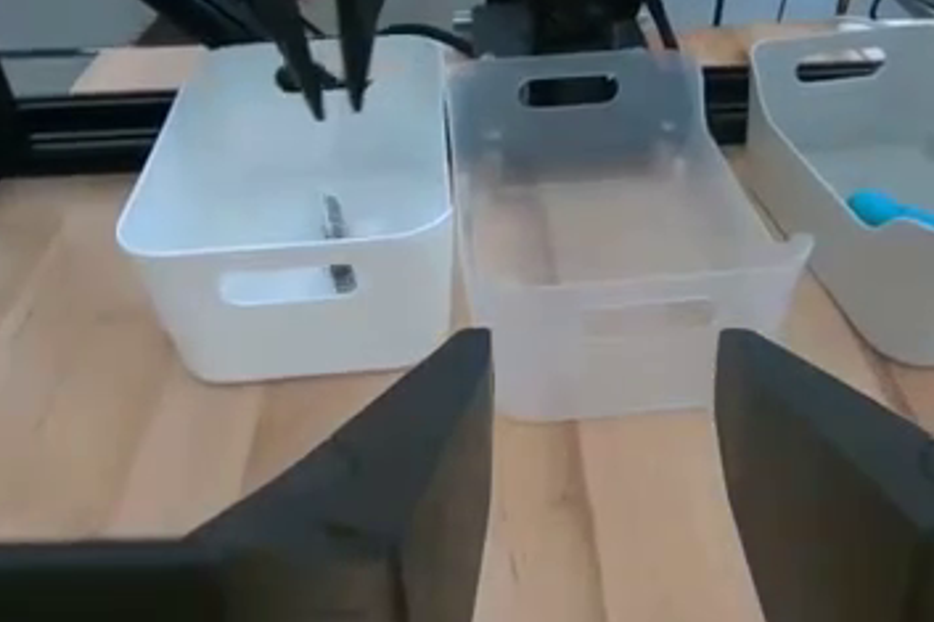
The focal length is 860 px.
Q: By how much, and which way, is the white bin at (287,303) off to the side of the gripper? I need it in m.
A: Left by 0.111 m.
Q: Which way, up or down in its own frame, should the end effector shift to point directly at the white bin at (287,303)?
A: Down.
